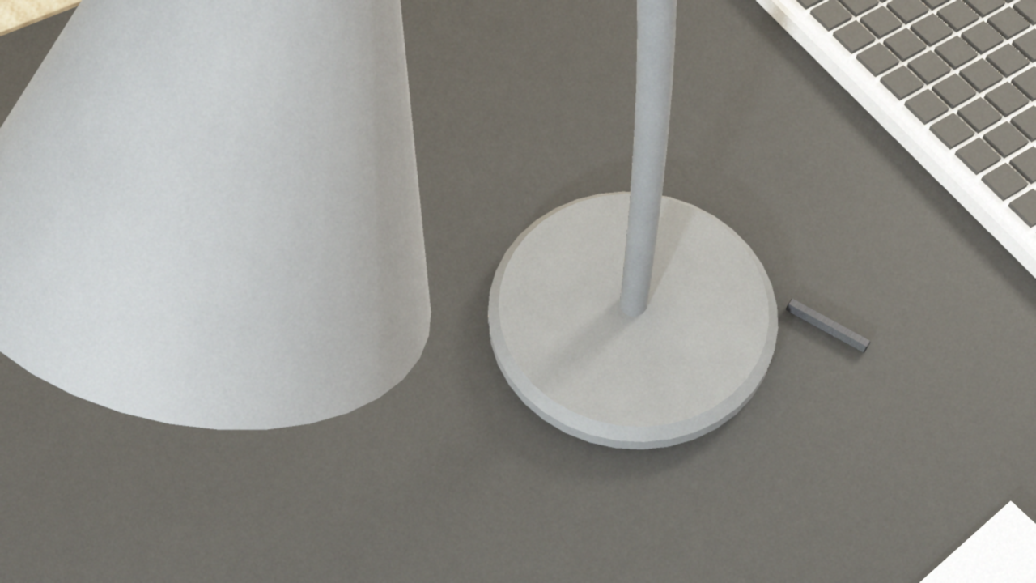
How much is the distance from the point at x=506, y=445 to the point at x=462, y=300, in inches? Roughly is fine. Answer in a sentence. From the point at x=506, y=445 to the point at x=462, y=300 it is 3 inches.
Any idea how far the point at x=376, y=368 is from the point at x=321, y=163, in inches? Roughly is fine. Answer in a sentence. The distance separating the point at x=376, y=368 and the point at x=321, y=163 is roughly 2 inches.
Camera-to-point at x=321, y=163 range, in inches? Roughly is fine. Answer in a sentence. The distance from the camera to the point at x=321, y=163 comes out to 10 inches.
So how far away from us is the point at x=527, y=401 in this picture, in inches? Roughly is fine. Answer in a sentence. The point at x=527, y=401 lies at roughly 23 inches from the camera.
The point at x=462, y=300 is it farther from camera than the point at x=637, y=141? (yes/no) yes
